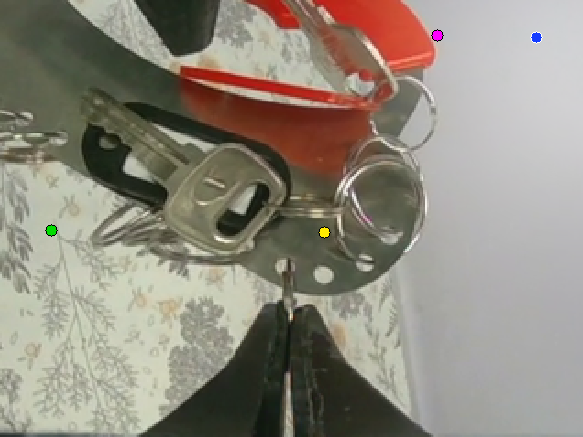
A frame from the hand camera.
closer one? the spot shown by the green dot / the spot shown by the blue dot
the spot shown by the green dot

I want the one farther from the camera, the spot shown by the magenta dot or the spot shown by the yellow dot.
the spot shown by the magenta dot

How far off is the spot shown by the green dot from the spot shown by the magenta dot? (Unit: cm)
~50.7 cm

